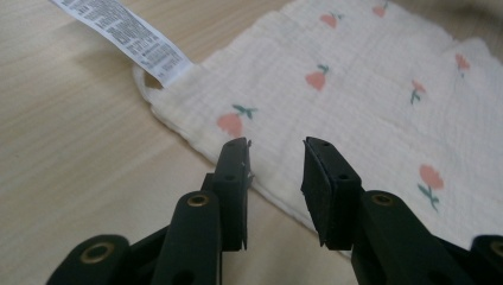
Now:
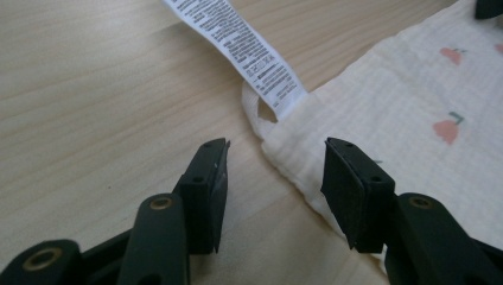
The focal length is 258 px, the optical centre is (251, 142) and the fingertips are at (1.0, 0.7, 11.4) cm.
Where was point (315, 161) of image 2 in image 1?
[196, 113]
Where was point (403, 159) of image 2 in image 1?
[278, 105]
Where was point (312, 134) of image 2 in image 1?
[196, 95]
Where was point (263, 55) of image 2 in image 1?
[147, 36]
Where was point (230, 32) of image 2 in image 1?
[113, 20]
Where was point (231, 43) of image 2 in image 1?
[115, 28]
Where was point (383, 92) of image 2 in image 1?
[264, 55]
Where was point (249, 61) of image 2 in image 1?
[133, 42]
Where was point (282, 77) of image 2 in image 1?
[167, 53]
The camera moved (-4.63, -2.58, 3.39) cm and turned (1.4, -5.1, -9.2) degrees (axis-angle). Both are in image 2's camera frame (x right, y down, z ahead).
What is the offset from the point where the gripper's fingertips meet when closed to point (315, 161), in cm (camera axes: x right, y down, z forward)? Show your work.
Match in image 1: (196, 113)
Lens distortion: small
With the camera's turn undone = (196, 113) rotated by (-1.4, 5.1, 9.2) degrees = (224, 113)
Disparity in x = 224 - 315 = -91 px
Pixels from centre = 224 - 251 = -27 px
Depth = (focal length * move right - pixels from centre * move ahead) / disparity = (258 * (-4.63) - (-27) * 3.39) / (-91) = (-1194.54 - (-91.53)) / (-91) = -1103.01 / (-91) = 12.1 cm
Right of the camera = (x - centre x) * depth / focal length = (315 - 251) * 12.1 / 258 = 3.0 cm
Down from the camera = (y - centre y) * depth / focal length = (161 - 142) * 12.1 / 258 = 0.9 cm
Offset = (right, down, depth) - fingertips = (3.0, 0.9, 12.1) - (1.0, 0.7, 11.4) = (2.0, 0.2, 0.7) cm
Would the fingertips close on that exact spot? maybe
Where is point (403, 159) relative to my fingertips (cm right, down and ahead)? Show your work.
Match in image 1: (278, 105)
Lens distortion: small
With the camera's turn undone = (278, 105) rotated by (-1.4, 5.1, 9.2) degrees = (306, 118)
Disparity in x = 306 - 403 = -97 px
Pixels from centre = 306 - 251 = 55 px
Depth = (focal length * move right - pixels from centre * move ahead) / disparity = (258 * (-4.63) - 55 * 3.39) / (-97) = (-1194.54 - 186.45) / (-97) = -1380.99 / (-97) = 14.2 cm
Right of the camera = (x - centre x) * depth / focal length = (403 - 251) * 14.2 / 258 = 8.4 cm
Down from the camera = (y - centre y) * depth / focal length = (159 - 142) * 14.2 / 258 = 0.9 cm
Offset = (right, down, depth) - fingertips = (8.4, 0.9, 14.2) - (1.0, 0.7, 11.4) = (7.4, 0.2, 2.8) cm
Would the fingertips close on that exact spot? no
